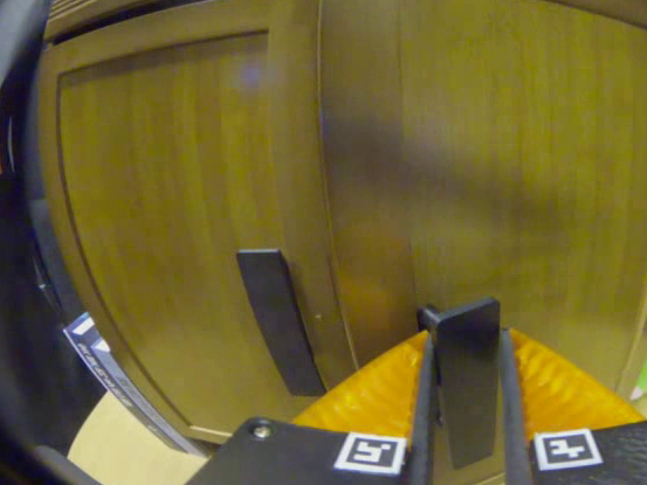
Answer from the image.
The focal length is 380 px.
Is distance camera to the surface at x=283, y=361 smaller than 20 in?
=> yes
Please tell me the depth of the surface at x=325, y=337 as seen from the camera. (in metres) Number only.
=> 0.266
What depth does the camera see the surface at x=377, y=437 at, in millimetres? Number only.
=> 82
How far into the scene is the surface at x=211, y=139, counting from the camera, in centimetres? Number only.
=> 22.3
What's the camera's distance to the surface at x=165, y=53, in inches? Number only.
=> 8.1
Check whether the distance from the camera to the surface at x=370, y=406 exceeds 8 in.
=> no
